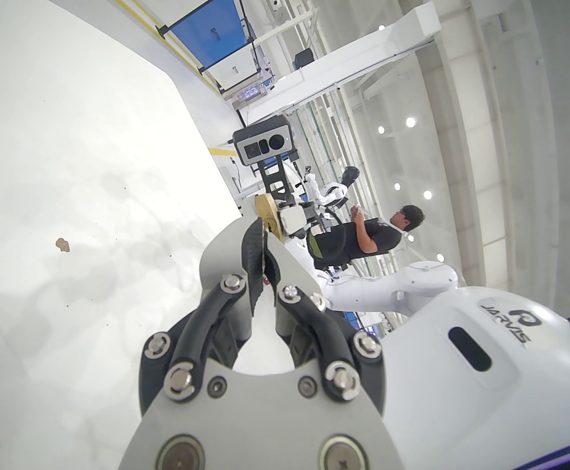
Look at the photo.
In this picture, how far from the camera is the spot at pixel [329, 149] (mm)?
Depth: 5524 mm.
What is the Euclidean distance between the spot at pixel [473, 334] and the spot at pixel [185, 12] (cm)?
I get 385.9 cm.
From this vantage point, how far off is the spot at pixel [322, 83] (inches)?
Somewhere near 146.3 in.
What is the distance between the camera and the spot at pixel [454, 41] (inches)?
96.0 in.
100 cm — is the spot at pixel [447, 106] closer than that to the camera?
no
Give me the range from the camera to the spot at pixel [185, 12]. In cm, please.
Its depth is about 242.0 cm.
